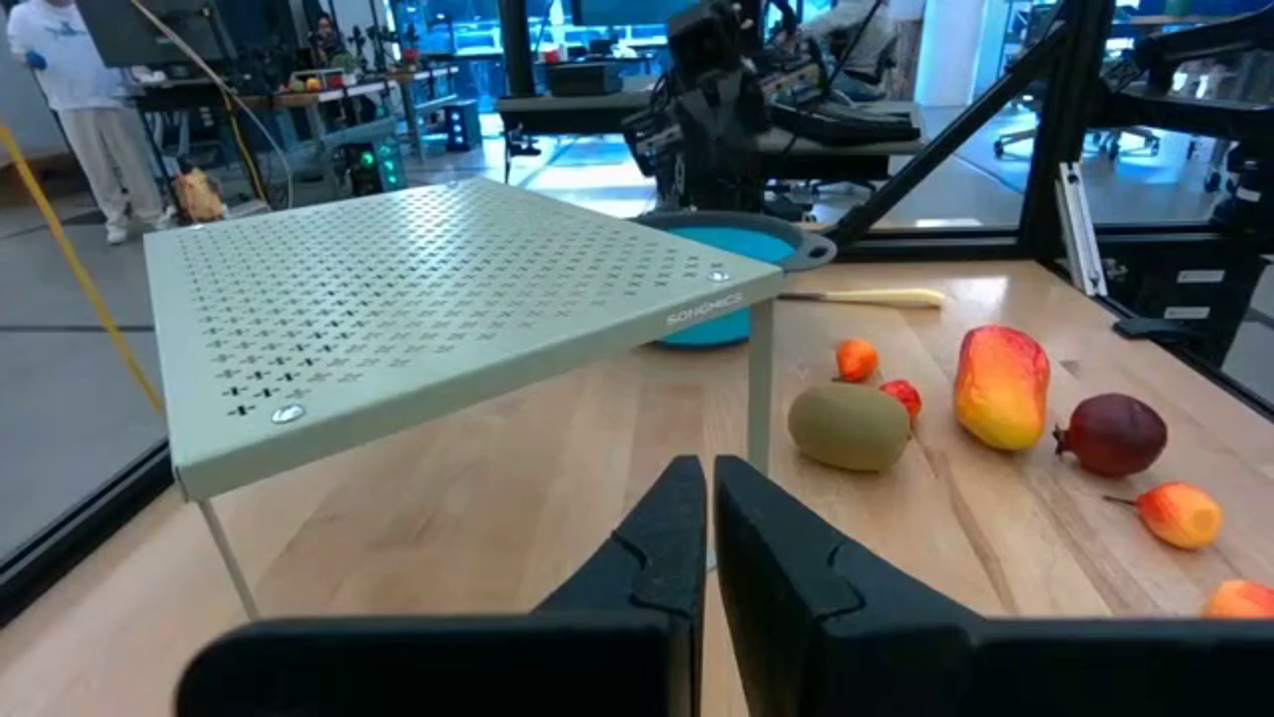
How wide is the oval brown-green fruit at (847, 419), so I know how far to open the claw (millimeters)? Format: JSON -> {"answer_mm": 69}
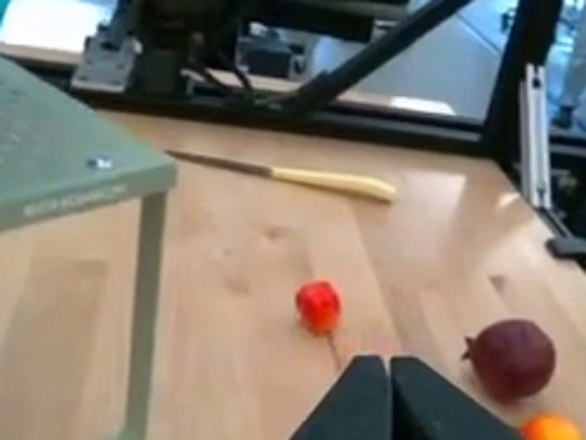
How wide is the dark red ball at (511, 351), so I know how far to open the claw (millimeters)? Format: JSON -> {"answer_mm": 46}
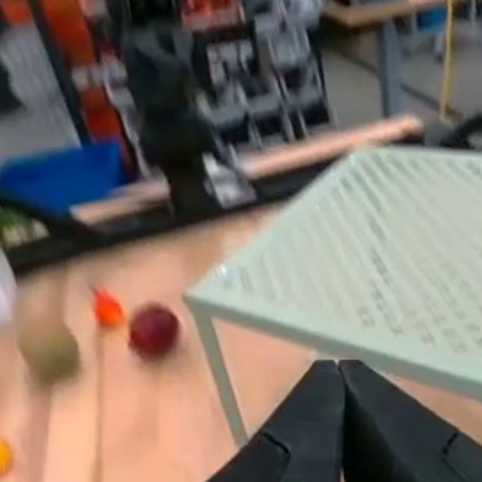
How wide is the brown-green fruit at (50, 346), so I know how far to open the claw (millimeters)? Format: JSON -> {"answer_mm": 46}
